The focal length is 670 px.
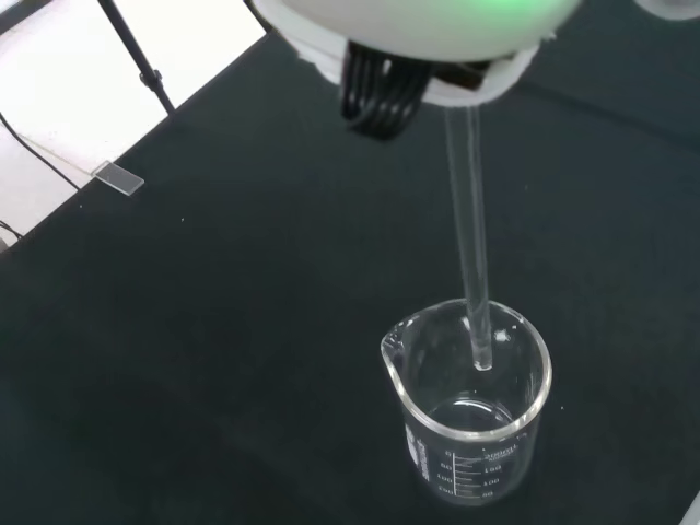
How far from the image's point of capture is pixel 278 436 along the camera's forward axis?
38.5 cm

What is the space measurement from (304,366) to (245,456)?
0.208 feet

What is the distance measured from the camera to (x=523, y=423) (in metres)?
0.271

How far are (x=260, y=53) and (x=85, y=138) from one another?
126.9 centimetres

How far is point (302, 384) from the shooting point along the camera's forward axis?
40.4cm

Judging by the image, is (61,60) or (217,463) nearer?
(217,463)

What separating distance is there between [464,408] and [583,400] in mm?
66

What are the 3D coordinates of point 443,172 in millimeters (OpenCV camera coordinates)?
(67, -68, 499)

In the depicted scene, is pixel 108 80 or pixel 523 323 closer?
pixel 523 323

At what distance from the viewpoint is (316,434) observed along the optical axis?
1.256 ft

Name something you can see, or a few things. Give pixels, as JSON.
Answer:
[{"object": "beaker", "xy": [469, 406]}, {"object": "rod", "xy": [471, 241]}]

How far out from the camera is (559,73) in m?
0.550

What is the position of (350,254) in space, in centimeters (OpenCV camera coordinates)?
(-0.2, -0.6, 46.2)

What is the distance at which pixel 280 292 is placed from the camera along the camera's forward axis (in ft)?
1.473

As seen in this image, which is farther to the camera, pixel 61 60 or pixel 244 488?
pixel 61 60

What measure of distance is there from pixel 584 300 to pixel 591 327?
0.79 inches

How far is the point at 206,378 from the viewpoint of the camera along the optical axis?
1.362ft

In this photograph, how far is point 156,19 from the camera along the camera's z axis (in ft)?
6.430
